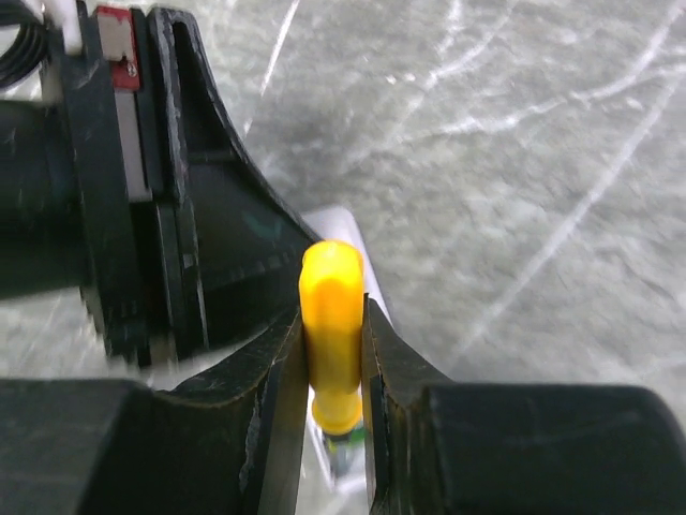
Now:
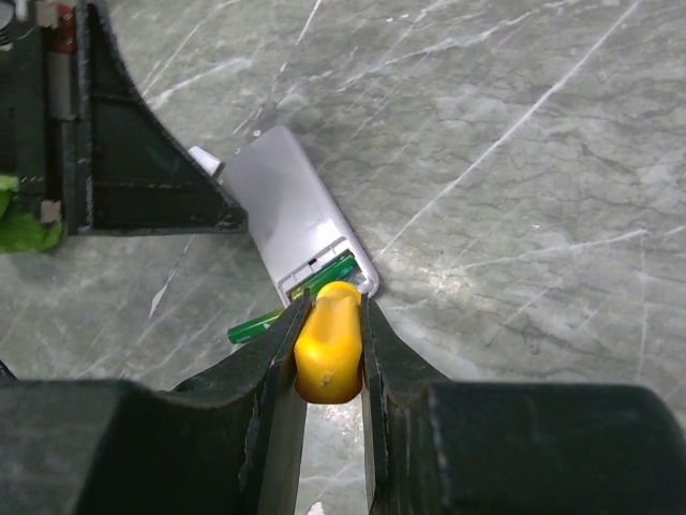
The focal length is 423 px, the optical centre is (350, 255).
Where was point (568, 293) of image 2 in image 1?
hidden
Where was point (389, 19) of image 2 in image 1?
[391, 79]
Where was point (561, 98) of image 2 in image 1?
[600, 210]
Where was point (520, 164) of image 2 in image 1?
[569, 284]
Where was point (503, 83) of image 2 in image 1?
[540, 186]
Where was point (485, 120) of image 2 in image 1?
[526, 230]
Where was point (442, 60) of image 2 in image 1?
[467, 147]
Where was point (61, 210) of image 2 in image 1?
moved
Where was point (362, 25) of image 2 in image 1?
[355, 81]
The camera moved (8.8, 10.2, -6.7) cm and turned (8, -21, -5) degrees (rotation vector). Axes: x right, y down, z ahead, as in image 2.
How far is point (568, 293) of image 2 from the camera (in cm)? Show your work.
Match in image 1: hidden, so can't triangulate
Depth ≈ 19.7 cm
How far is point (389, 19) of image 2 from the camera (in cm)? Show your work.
Match in image 1: (391, 79)
Lens distortion: small
Corrected for the turn = (391, 79) rotated by (-8, 21, 5) degrees = (569, 141)
Parallax in x = 569 − 389 = 180 px
Pixels from centre = 569 − 350 = 219 px
Depth = (focal length × move right − pixels from centre × move ahead) ÷ parallax = (423 × 8.8 − 219 × (-6.7)) ÷ 180 = (3722.4 − (-1467.3)) ÷ 180 = 5189.7 ÷ 180 = 28.8 cm
